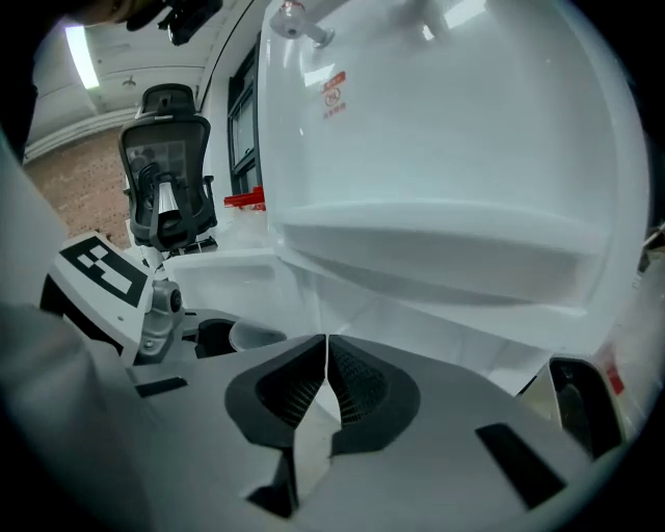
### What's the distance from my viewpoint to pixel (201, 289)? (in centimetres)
27 centimetres

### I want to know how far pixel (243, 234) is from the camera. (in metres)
0.28 metres

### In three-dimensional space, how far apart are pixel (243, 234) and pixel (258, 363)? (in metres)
0.28 metres

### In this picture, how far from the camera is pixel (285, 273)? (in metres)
0.23 metres

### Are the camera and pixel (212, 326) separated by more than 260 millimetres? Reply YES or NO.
NO

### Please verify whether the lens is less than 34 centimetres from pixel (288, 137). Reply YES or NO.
YES

